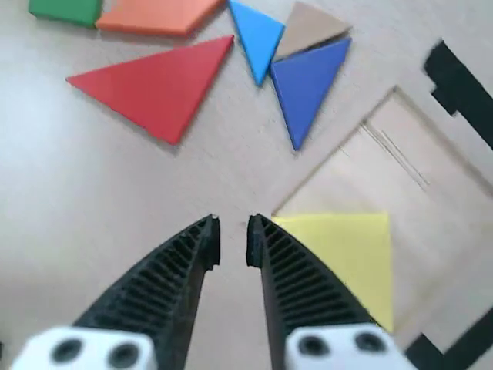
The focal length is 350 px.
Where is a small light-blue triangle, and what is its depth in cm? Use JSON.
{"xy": [256, 35], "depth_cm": 19.5}
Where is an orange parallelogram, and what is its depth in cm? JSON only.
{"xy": [154, 15], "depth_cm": 19.2}
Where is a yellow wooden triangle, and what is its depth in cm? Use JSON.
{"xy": [347, 254], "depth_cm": 20.0}
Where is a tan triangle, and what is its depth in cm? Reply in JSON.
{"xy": [312, 27], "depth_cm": 19.6}
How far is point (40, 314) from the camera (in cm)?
21.0
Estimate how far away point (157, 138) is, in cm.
20.3
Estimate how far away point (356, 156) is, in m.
0.204
